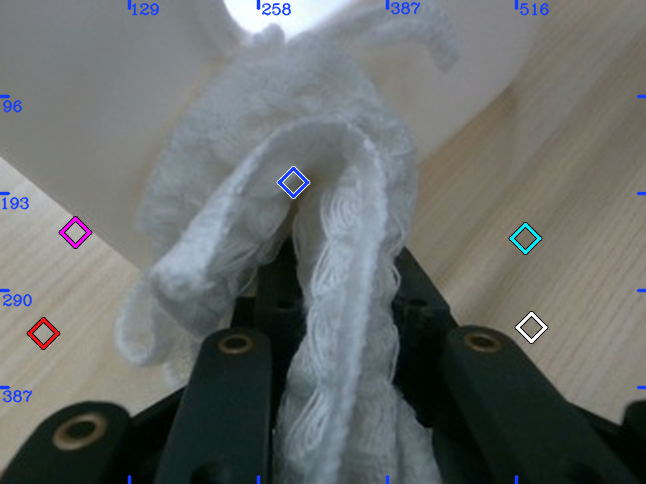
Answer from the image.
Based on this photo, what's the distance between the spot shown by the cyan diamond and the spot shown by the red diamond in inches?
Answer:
7
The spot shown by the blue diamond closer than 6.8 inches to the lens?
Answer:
yep
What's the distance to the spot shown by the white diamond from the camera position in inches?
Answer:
5
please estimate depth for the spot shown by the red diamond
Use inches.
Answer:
6
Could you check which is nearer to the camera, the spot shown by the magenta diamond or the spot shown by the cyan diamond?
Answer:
spot shown by the cyan diamond
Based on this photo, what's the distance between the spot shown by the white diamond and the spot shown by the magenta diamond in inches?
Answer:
7
